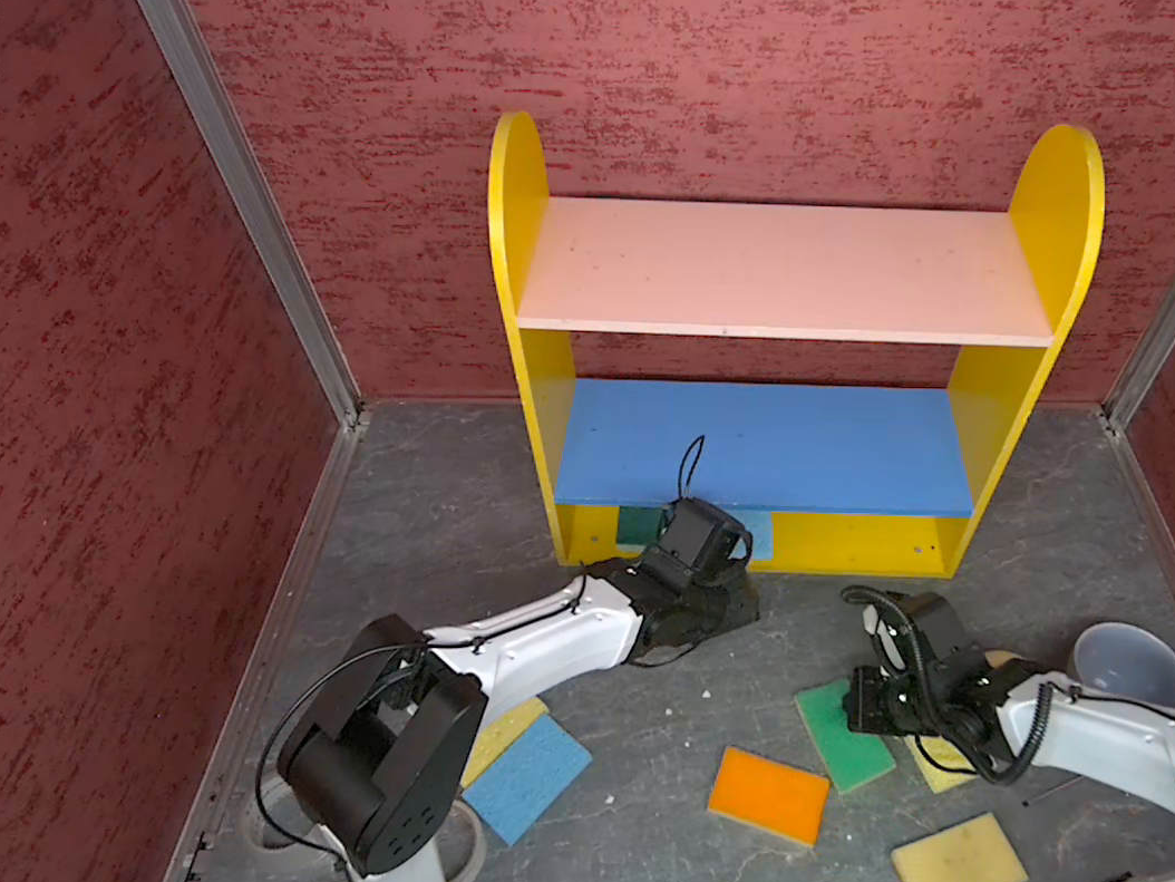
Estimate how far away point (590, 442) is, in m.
1.002
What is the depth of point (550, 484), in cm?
91.9
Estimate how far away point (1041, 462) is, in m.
1.182
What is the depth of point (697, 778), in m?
0.877
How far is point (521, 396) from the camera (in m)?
0.813
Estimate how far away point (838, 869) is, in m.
0.820
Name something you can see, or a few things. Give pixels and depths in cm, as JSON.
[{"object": "yellow sponge", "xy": [947, 872], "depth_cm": 80.5}, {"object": "orange sponge", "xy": [767, 795], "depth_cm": 85.6}]
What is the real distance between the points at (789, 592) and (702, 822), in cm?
31.5
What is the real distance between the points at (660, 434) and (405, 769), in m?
0.602
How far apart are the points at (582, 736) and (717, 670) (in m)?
0.174
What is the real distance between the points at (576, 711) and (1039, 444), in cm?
77.4
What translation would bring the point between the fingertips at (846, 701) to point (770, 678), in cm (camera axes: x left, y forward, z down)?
8.3, 3.4, -1.9
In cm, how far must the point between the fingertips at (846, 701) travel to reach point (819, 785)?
10.1
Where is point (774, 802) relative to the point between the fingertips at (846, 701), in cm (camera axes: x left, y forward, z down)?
8.9, -6.6, 8.8
